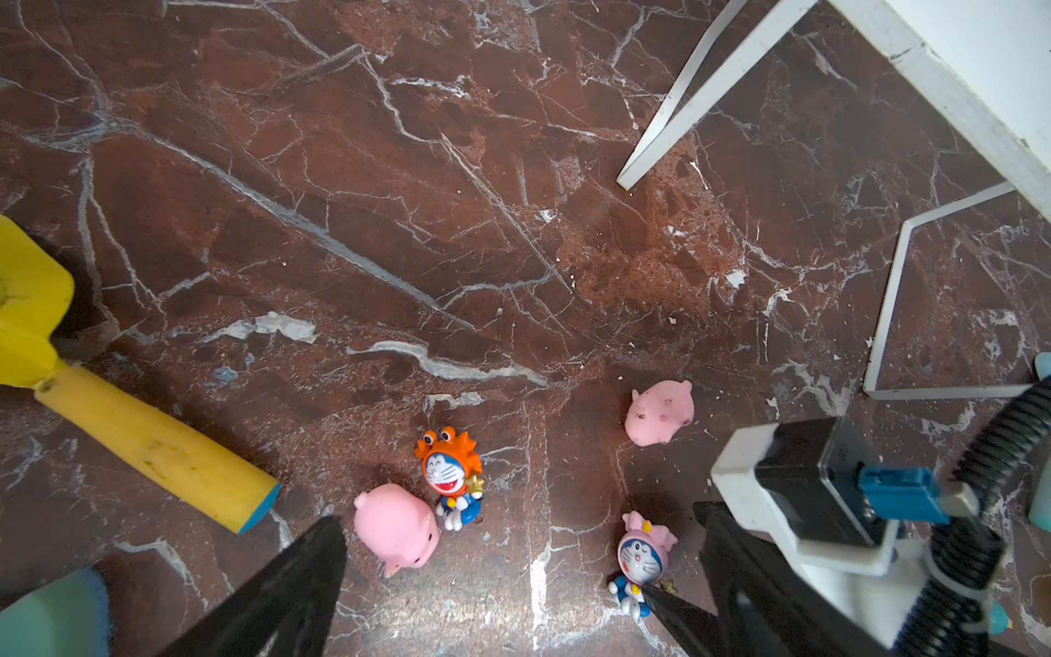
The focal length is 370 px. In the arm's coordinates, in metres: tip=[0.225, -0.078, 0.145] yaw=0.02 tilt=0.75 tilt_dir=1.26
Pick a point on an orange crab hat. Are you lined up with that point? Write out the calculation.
Orange crab hat: pixel (446, 443)
Spot straight below the gripper: (460, 478)
Gap right in the picture ≈ -0.008 m
Gap up in the picture ≈ 0.016 m
Picture right, in the arm's axes = (cos(yaw), sin(yaw)) = (cos(0.02), sin(0.02)) = (1.000, 0.020)
Picture up, in the arm's axes = (-sin(yaw), cos(yaw)) = (-0.020, 1.000)
Move = gap right * picture right + gap up * picture up = -0.008 * (1.000, 0.020) + 0.016 * (-0.020, 1.000) = (-0.008, 0.016) m
New position = tip + move = (0.225, -0.078) + (-0.008, 0.016) = (0.217, -0.062) m
Distance to move = sqrt((-0.008)^2 + 0.016^2) = 0.018 m
Lined up (within 0.02 m)? 0.018 < 0.02, so yes
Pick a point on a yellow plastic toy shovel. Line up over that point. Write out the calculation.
Yellow plastic toy shovel: pixel (202, 473)
Spot straight below the gripper: (460, 478)
Gap right in the picture ≈ -0.118 m
Gap up in the picture ≈ 0.006 m
Picture right, in the arm's axes = (cos(yaw), sin(yaw)) = (cos(0.02), sin(0.02)) = (1.000, 0.020)
Picture up, in the arm's axes = (-sin(yaw), cos(yaw)) = (-0.020, 1.000)
Move = gap right * picture right + gap up * picture up = -0.118 * (1.000, 0.020) + 0.006 * (-0.020, 1.000) = (-0.118, 0.004) m
New position = tip + move = (0.225, -0.078) + (-0.118, 0.004) = (0.107, -0.074) m
Distance to move = sqrt((-0.118)^2 + 0.004^2) = 0.118 m
Lined up before the move (within 0.02 m)? 0.118 >= 0.02, so no
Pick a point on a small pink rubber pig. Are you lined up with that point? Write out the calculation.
Small pink rubber pig: pixel (396, 528)
Spot straight below the gripper: (460, 478)
Gap right in the picture ≈ -0.031 m
Gap up in the picture ≈ -0.021 m
Picture right, in the arm's axes = (cos(yaw), sin(yaw)) = (cos(0.02), sin(0.02)) = (1.000, 0.020)
Picture up, in the arm's axes = (-sin(yaw), cos(yaw)) = (-0.020, 1.000)
Move = gap right * picture right + gap up * picture up = -0.031 * (1.000, 0.020) + (-0.021) * (-0.020, 1.000) = (-0.031, -0.022) m
New position = tip + move = (0.225, -0.078) + (-0.031, -0.022) = (0.194, -0.100) m
Distance to move = sqrt((-0.031)^2 + (-0.022)^2) = 0.038 m
Lined up (within 0.02 m)? 0.038 >= 0.02, so no
